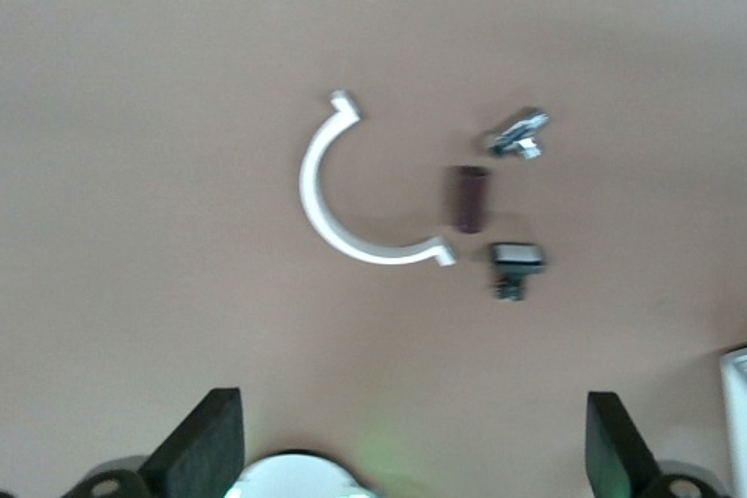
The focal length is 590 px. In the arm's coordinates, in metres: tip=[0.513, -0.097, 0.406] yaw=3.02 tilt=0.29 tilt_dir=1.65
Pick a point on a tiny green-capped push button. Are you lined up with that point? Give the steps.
Tiny green-capped push button: pixel (520, 135)
Spot straight below the gripper: (412, 110)
Offset right in the picture ≈ 0.098 m
Offset up in the picture ≈ -0.023 m
Picture right, in the arm's axes = (cos(yaw), sin(yaw)) = (cos(3.02), sin(3.02)) = (-0.993, 0.121)
Picture up, in the arm's axes = (-sin(yaw), cos(yaw)) = (-0.121, -0.993)
Move = offset right × picture right + offset up × picture up = 0.098 × (-0.993, 0.121) + (-0.023) × (-0.121, -0.993) = (-0.095, 0.035) m
Goal = tip + move = (0.513, -0.097) + (-0.095, 0.035) = (0.418, -0.062) m
Distance to move = √((-0.095)² + 0.035²) = 0.101 m
Lined up (within 0.02 m)? 0.101 ≥ 0.02, so no
